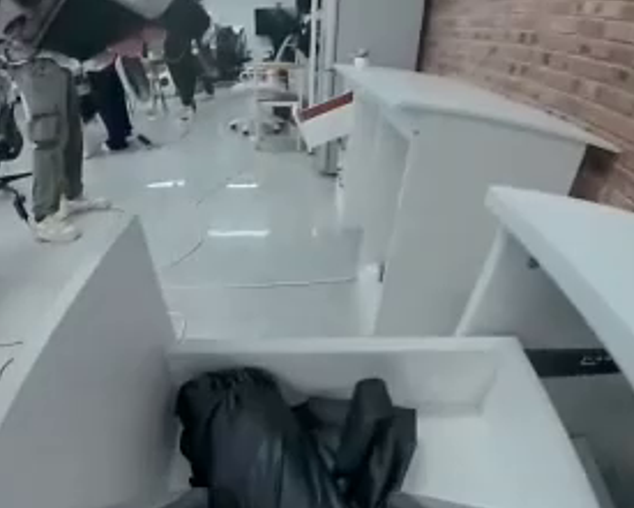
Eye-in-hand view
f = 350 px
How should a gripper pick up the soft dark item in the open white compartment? Pinch a fold and lift gently
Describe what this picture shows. A black, crumpled item lies in an open white compartment, with white furniture, a glossy pale floor and several people standing in the room beyond.
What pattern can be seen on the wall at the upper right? The wall has a pattern of reddish-brown bricks laid in rows.
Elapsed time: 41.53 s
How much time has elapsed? 41.53 s
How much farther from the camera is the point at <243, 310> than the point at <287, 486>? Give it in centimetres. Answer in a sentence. The range offset of the point at <243, 310> beyond the point at <287, 486> is 107 cm.
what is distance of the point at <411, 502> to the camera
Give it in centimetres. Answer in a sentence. The photo places the point at <411, 502> at a depth of 9 cm.
